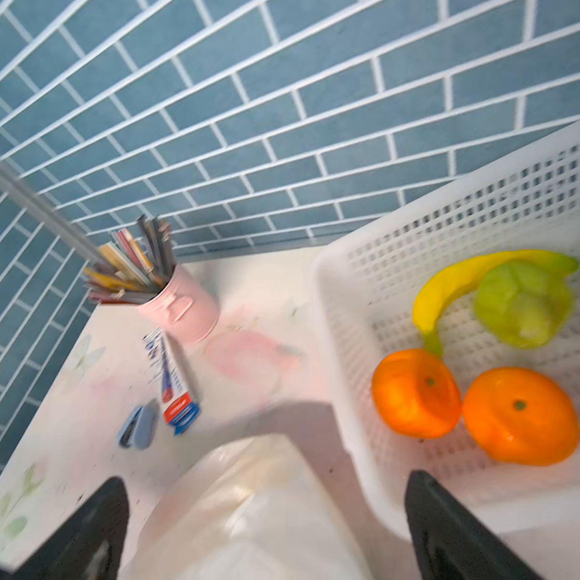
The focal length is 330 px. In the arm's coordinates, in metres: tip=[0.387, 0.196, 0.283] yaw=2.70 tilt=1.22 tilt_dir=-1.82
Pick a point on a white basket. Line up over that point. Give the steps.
White basket: at (442, 226)
Going straight down, the gripper lands at: (402, 561)
Error right in the image ≈ 0.120 m
Error up in the image ≈ 0.256 m
Image right, in the arm's axes = (cos(yaw), sin(yaw)) = (cos(2.70), sin(2.70)) = (-0.904, 0.427)
Image up, in the arm's axes = (-sin(yaw), cos(yaw)) = (-0.427, -0.904)
Move = error right × image right + error up × image up = 0.120 × (-0.904, 0.427) + 0.256 × (-0.427, -0.904) = (-0.218, -0.180) m
New position = tip + move = (0.387, 0.196) + (-0.218, -0.180) = (0.169, 0.016) m
Distance to move = √((-0.218)² + (-0.180)²) = 0.283 m
Lined up before the move (within 0.02 m)? 0.283 ≥ 0.02, so no
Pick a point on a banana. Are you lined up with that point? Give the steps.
Banana: at (453, 286)
Going straight down, the gripper lands at: (402, 561)
Error right in the image ≈ 0.116 m
Error up in the image ≈ 0.222 m
Image right, in the arm's axes = (cos(yaw), sin(yaw)) = (cos(2.70), sin(2.70)) = (-0.904, 0.427)
Image up, in the arm's axes = (-sin(yaw), cos(yaw)) = (-0.427, -0.904)
Move = error right × image right + error up × image up = 0.116 × (-0.904, 0.427) + 0.222 × (-0.427, -0.904) = (-0.200, -0.151) m
New position = tip + move = (0.387, 0.196) + (-0.200, -0.151) = (0.187, 0.045) m
Distance to move = √((-0.200)² + (-0.151)²) = 0.251 m
Lined up (within 0.02 m)? 0.251 ≥ 0.02, so no
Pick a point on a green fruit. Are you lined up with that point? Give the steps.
Green fruit: at (518, 305)
Going straight down, the gripper lands at: (402, 561)
Error right in the image ≈ 0.151 m
Error up in the image ≈ 0.164 m
Image right, in the arm's axes = (cos(yaw), sin(yaw)) = (cos(2.70), sin(2.70)) = (-0.904, 0.427)
Image up, in the arm's axes = (-sin(yaw), cos(yaw)) = (-0.427, -0.904)
Move = error right × image right + error up × image up = 0.151 × (-0.904, 0.427) + 0.164 × (-0.427, -0.904) = (-0.207, -0.084) m
New position = tip + move = (0.387, 0.196) + (-0.207, -0.084) = (0.180, 0.112) m
Distance to move = √((-0.207)² + (-0.084)²) = 0.223 m
Lined up (within 0.02 m)? 0.223 ≥ 0.02, so no
